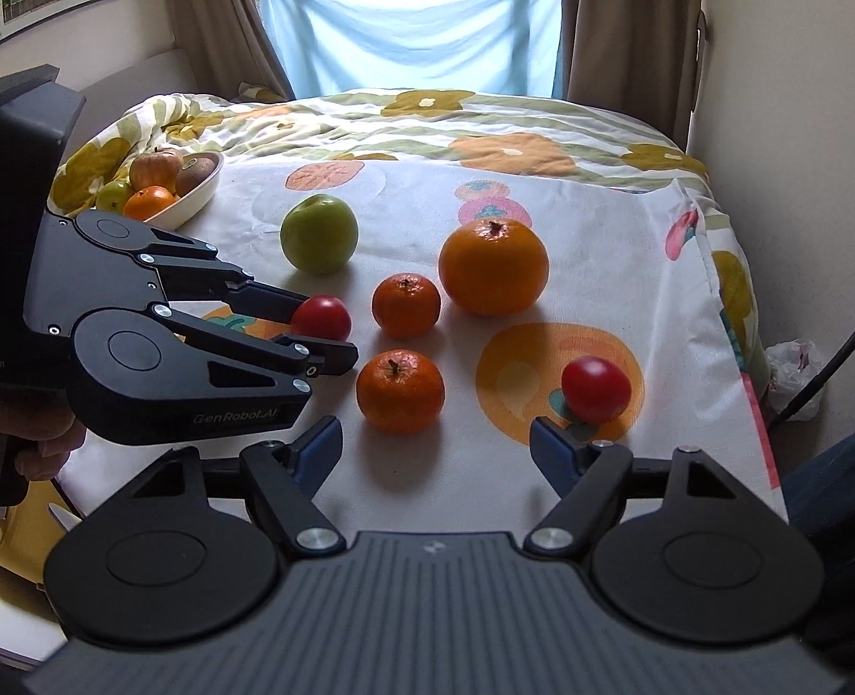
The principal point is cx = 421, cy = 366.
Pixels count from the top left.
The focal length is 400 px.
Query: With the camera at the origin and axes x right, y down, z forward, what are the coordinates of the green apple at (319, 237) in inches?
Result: -2.7, -2.2, 9.3
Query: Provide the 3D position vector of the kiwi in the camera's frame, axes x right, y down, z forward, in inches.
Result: -9.7, -6.6, 13.5
